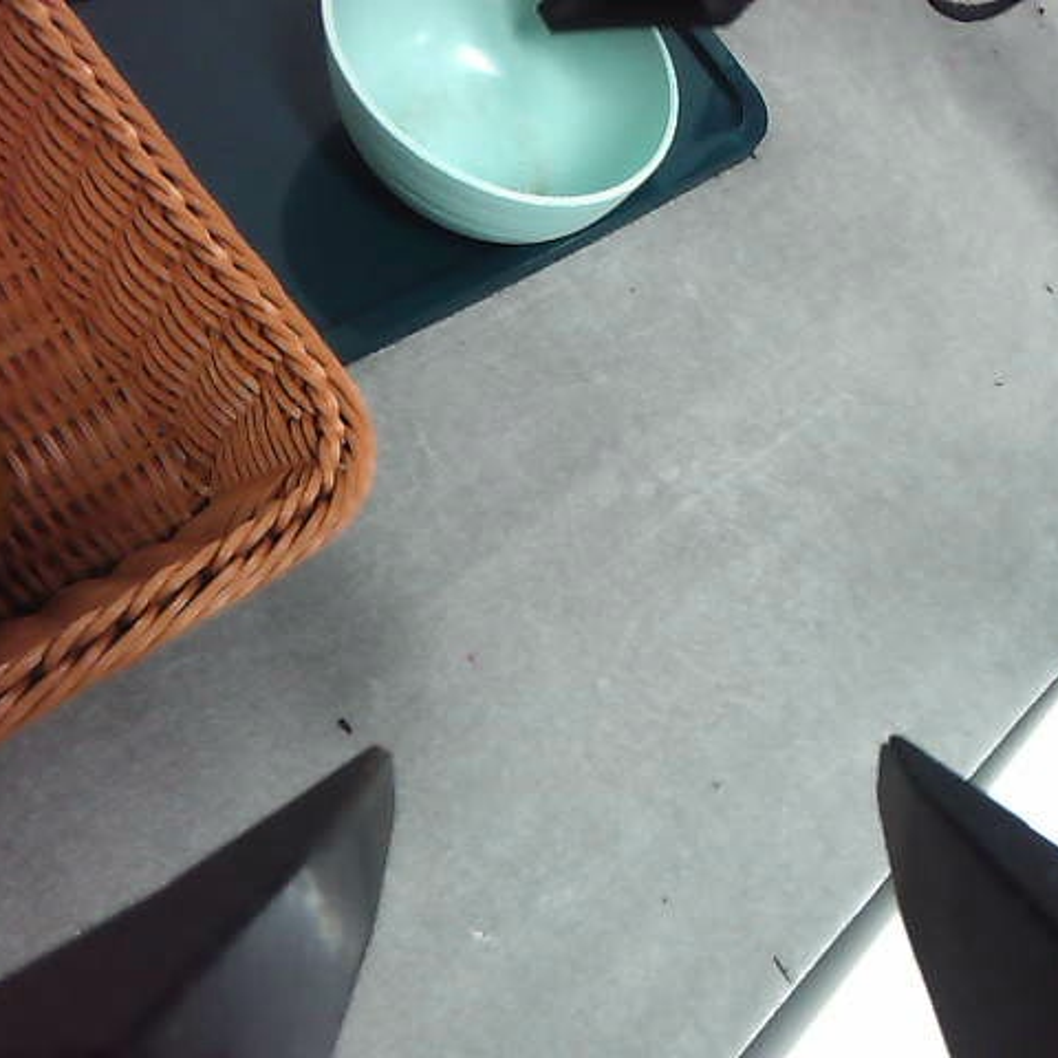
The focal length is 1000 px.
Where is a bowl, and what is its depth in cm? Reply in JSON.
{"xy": [514, 131], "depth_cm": 39.1}
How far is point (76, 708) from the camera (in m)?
0.270
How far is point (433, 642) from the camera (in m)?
0.314
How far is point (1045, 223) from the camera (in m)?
0.510
